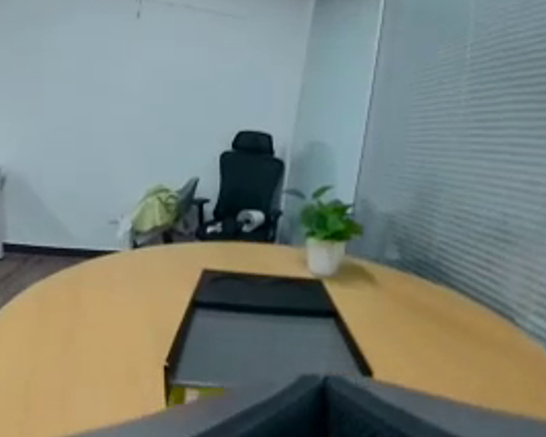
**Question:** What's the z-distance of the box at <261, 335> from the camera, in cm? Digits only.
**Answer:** 36.6

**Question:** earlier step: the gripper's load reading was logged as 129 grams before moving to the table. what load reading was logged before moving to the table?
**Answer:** 129 grams

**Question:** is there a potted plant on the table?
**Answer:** yes, there is

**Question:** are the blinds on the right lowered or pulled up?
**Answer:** lowered

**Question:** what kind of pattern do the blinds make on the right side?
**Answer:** they make a pattern of thin horizontal stripes.

